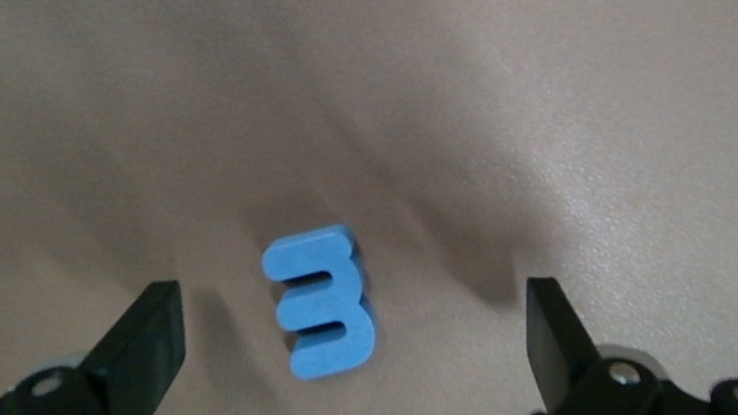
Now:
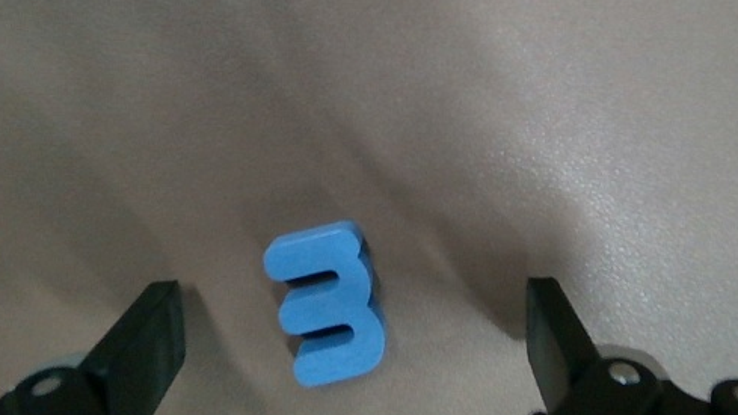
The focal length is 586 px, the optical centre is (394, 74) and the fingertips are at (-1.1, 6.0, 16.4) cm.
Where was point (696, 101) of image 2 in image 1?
[663, 113]
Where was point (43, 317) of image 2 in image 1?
[51, 309]
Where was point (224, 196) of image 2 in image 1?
[224, 201]
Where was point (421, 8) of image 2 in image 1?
[408, 27]
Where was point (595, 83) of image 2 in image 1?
[569, 97]
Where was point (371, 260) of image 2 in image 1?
[362, 261]
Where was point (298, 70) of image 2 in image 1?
[294, 84]
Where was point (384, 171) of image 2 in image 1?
[374, 178]
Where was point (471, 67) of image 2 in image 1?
[455, 81]
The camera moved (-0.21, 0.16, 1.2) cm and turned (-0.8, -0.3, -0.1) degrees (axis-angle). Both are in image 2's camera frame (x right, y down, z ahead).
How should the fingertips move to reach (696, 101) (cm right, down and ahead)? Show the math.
Same point in image 1: (663, 113)
Lens distortion: small
Corrected for the turn = (663, 113) rotated by (0.8, 0.3, 0.1) degrees = (666, 105)
Parallax in x = 666 - 696 = -30 px
Pixels from centre = 666 - 394 = 272 px
Depth = (focal length * move right - pixels from centre * move ahead) / parallax = (586 * (-0.21) - 272 * 1.2) / (-30) = (-123.06 - 326.4) / (-30) = -449.46 / (-30) = 15.0 cm
Right of the camera = (x - centre x) * depth / focal length = (696 - 394) * 15.0 / 586 = 7.7 cm
Down from the camera = (y - centre y) * depth / focal length = (101 - 74) * 15.0 / 586 = 0.7 cm
Offset = (right, down, depth) - fingertips = (7.7, 0.7, 15.0) - (-1.1, 6.0, 16.4) = (8.8, -5.3, -1.4) cm
Between the fingers? no
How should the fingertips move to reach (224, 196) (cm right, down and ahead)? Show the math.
Same point in image 1: (224, 201)
Lens distortion: small
Corrected for the turn = (224, 201) rotated by (0.8, 0.3, 0.1) degrees = (228, 192)
Parallax in x = 228 - 224 = 4 px, too small to triangulate
Depth by eye: about 14.8 cm
Right of the camera = (x - centre x) * depth / focal length = (224 - 394) * 14.8 / 586 = -4.3 cm
Down from the camera = (y - centre y) * depth / focal length = (196 - 74) * 14.8 / 586 = 3.1 cm
Offset = (right, down, depth) - fingertips = (-4.3, 3.1, 14.8) - (-1.1, 6.0, 16.4) = (-3.2, -2.9, -1.6) cm
Between the fingers? no
